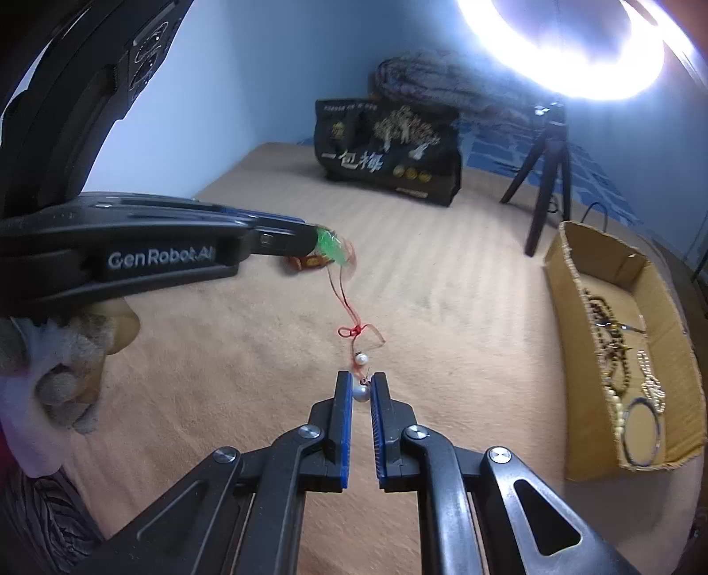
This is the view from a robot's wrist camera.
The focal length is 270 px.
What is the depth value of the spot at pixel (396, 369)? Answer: 0.204 metres
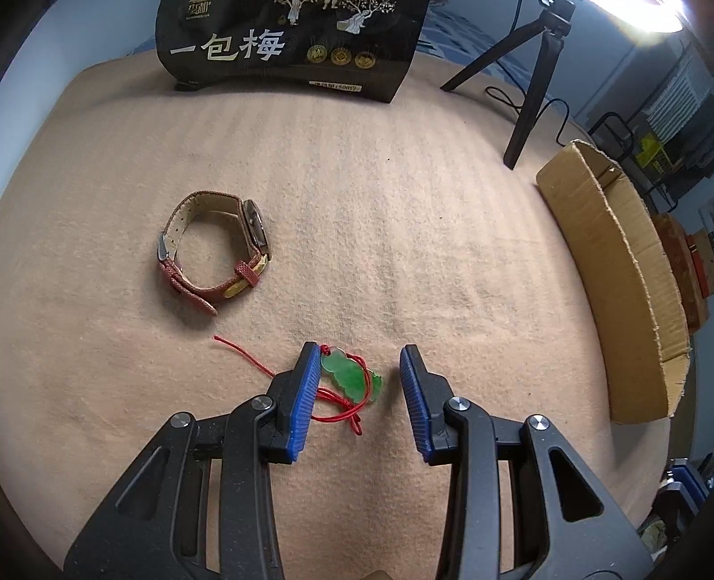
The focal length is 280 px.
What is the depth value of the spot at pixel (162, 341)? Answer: 0.107 metres
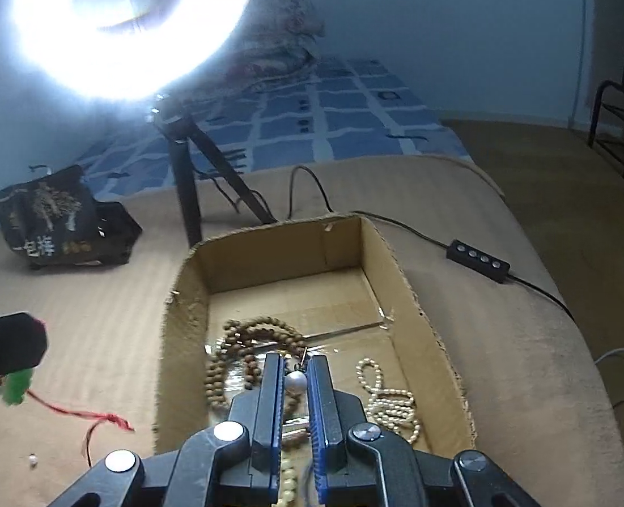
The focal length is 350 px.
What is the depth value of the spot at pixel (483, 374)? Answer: 0.243 metres
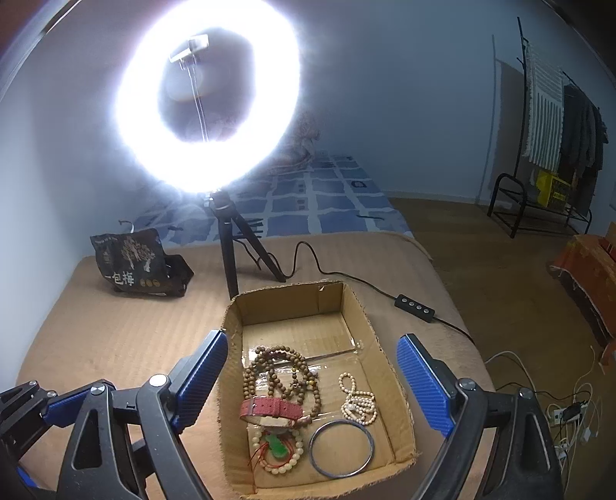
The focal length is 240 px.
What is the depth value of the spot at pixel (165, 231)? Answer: 0.645 metres
